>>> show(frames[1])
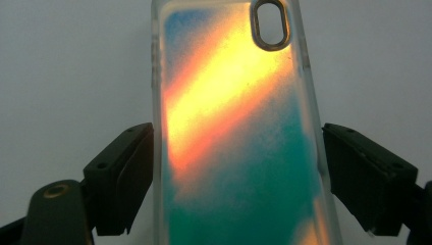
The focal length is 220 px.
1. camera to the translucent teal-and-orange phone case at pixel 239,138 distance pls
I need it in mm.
85 mm
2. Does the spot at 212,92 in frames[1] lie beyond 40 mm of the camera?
Yes
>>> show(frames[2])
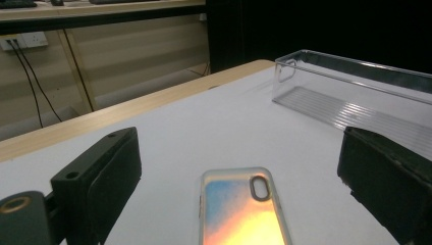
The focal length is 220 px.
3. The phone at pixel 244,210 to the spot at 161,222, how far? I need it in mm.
77 mm
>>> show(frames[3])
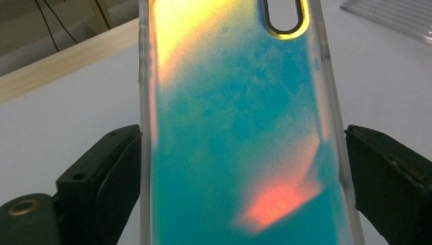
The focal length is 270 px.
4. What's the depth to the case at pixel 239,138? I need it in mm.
88 mm
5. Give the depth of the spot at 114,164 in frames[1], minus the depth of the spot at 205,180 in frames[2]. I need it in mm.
-172 mm
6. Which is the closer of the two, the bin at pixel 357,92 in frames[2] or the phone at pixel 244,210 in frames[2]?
The phone
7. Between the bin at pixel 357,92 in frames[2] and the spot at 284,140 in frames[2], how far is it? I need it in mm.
117 mm
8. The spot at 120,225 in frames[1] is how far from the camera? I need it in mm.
70 mm
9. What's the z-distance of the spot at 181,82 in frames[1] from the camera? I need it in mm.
89 mm
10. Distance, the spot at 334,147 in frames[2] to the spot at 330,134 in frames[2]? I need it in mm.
30 mm
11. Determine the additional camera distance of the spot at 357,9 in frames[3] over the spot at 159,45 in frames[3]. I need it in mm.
223 mm
